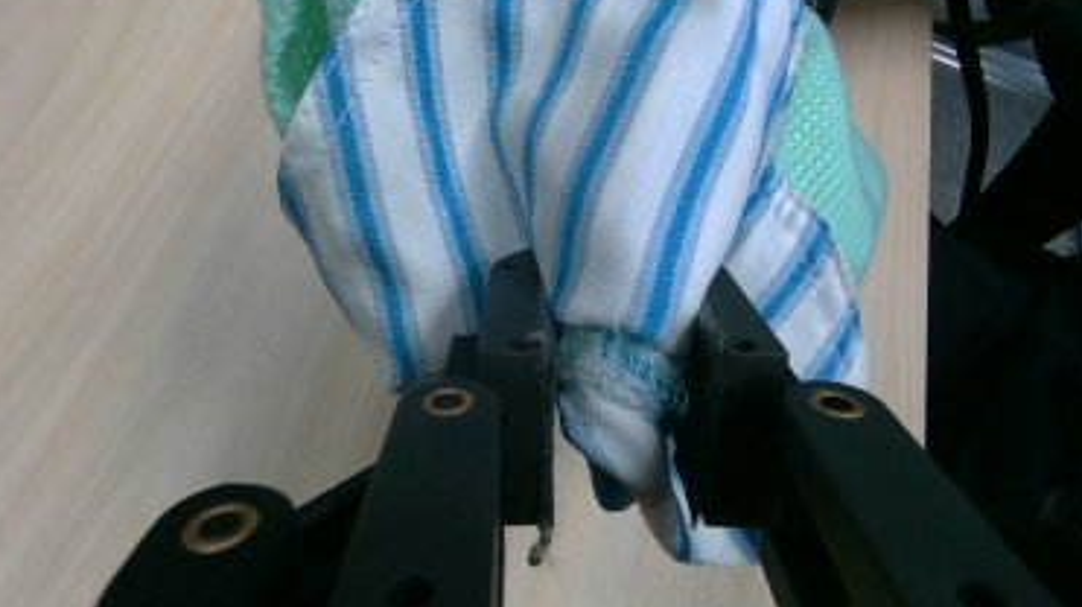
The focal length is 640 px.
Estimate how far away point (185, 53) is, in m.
0.244
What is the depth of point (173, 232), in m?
0.218
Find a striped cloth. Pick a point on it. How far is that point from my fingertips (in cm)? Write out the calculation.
Where the fingertips would meet: pixel (602, 305), depth: about 11.4 cm
Striped cloth: pixel (541, 109), depth: about 8.9 cm
Forward = object depth - fingertip depth = 8.9 - 11.4 = -2.5 cm
Right of the fingertips: about -1.1 cm
Down from the fingertips: about -2.9 cm
Total distance = sqrt(forward^2 + right^2 + down^2) = sqrt((-2.5)^2 + (-1.1)^2 + (-2.9)^2) = 4.0 cm
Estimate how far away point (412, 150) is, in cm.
9.4
